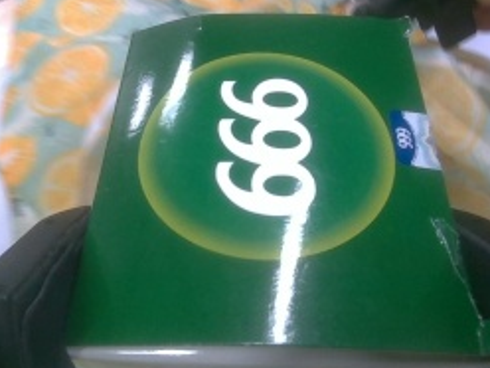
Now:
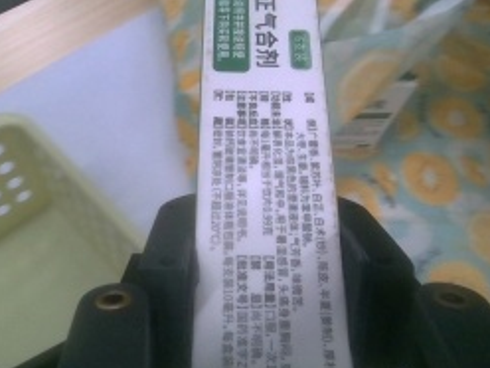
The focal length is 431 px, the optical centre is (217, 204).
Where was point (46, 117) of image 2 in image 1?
out of view
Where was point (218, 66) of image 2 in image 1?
moved
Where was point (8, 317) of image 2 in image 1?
out of view
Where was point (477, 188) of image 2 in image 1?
hidden
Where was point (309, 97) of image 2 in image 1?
moved
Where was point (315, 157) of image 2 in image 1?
moved
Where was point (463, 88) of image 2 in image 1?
hidden
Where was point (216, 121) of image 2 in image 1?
moved
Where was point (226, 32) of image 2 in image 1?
moved
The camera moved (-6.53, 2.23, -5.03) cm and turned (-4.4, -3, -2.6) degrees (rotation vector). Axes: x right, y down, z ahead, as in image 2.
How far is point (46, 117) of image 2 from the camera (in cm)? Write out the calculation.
Match in image 1: out of view, so can't triangulate
Depth ≈ 32.7 cm
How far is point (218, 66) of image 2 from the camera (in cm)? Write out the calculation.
Match in image 1: it moved, so can't triangulate
Depth ≈ 8.8 cm
